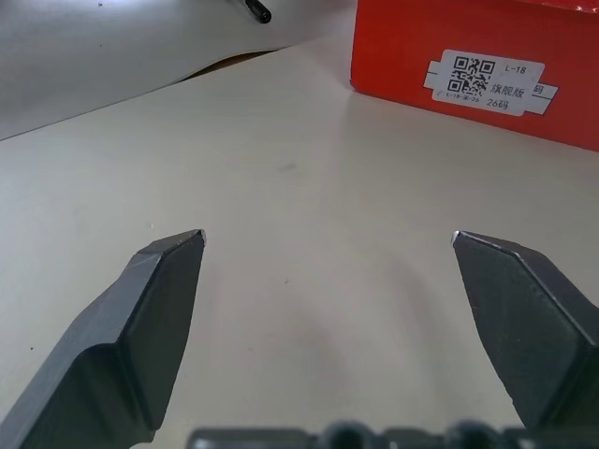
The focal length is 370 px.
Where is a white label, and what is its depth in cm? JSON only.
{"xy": [483, 81], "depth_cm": 19.6}
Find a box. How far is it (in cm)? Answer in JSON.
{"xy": [512, 65], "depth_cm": 18.5}
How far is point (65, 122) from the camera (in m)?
0.200
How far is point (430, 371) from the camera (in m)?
0.112
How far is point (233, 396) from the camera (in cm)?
10.5
